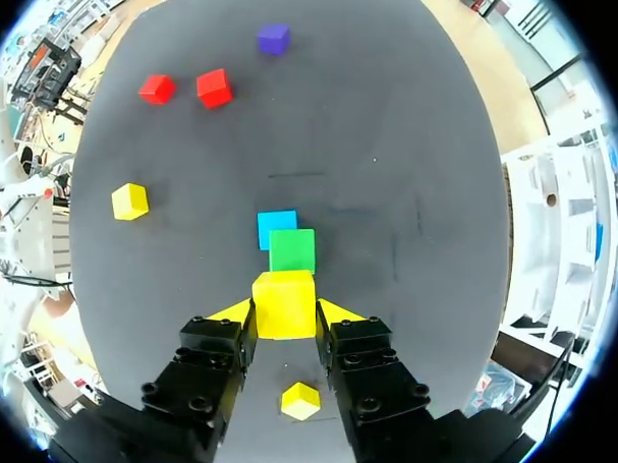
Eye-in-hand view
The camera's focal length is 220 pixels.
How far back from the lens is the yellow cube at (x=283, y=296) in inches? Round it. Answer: about 4 in
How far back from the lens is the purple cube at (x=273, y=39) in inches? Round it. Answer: about 7 in
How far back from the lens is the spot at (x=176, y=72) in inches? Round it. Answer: about 7 in
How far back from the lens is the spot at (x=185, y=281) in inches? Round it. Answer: about 8 in
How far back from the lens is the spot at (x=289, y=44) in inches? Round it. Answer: about 8 in
